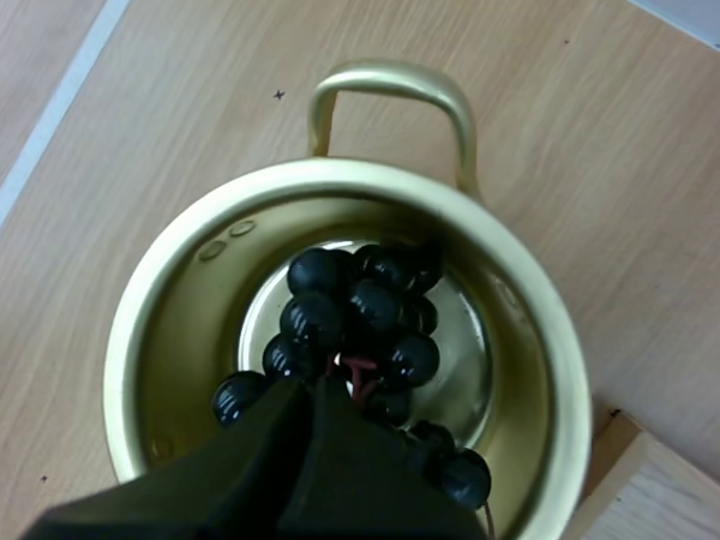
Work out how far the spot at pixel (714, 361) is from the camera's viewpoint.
19 cm
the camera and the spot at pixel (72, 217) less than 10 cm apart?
no
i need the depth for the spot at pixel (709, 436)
20 cm
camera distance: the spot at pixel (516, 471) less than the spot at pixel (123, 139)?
yes
